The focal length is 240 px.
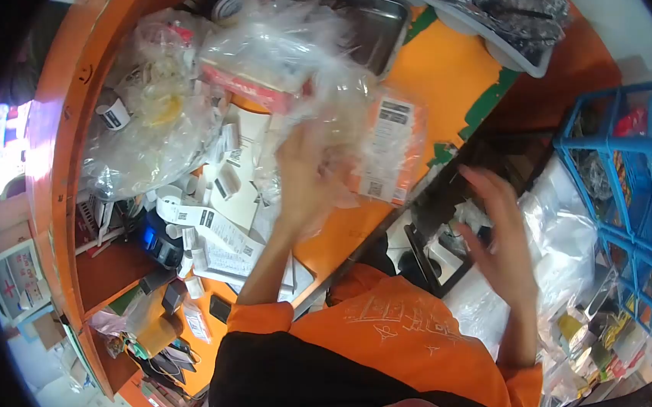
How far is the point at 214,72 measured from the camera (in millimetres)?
305

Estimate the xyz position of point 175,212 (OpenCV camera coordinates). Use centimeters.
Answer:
(-34.0, 1.7, 45.2)

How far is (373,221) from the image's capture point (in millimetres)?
449

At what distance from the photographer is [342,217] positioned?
458 millimetres

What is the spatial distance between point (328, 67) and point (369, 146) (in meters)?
0.137

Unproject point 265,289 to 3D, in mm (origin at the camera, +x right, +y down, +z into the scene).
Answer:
(-98, 137, 353)

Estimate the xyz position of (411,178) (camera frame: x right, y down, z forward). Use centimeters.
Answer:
(13.6, -4.1, 35.8)

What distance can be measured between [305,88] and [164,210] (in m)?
0.400

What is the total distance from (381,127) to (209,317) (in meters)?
0.672

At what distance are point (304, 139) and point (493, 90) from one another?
39.5 centimetres

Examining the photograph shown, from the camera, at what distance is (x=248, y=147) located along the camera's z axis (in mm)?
467

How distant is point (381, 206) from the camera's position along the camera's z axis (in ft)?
1.455

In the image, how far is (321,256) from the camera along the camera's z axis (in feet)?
1.615

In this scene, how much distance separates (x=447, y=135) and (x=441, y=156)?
0.134 ft

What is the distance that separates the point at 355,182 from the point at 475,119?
0.904 feet

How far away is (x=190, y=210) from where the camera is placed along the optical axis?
0.480 metres

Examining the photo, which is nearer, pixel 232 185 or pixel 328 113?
pixel 328 113

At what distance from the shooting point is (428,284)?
582 millimetres

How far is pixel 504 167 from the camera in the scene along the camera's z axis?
2.497 ft
